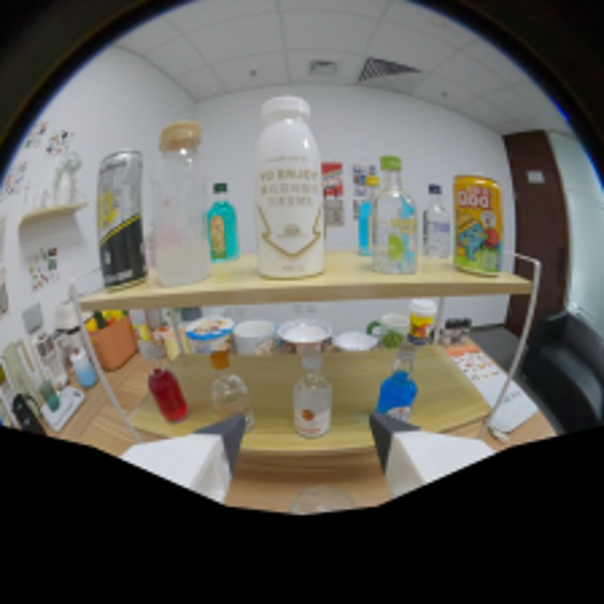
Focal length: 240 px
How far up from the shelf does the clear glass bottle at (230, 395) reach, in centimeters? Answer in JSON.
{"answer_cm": 9.7}
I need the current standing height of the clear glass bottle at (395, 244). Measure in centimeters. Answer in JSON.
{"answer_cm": 26.1}
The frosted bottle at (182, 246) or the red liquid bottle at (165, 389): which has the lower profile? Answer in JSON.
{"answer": "red liquid bottle"}
